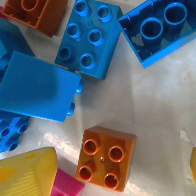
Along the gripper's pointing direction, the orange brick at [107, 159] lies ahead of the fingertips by 0.01 metres.
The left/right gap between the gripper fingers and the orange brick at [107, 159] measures 0.01 metres to the left.
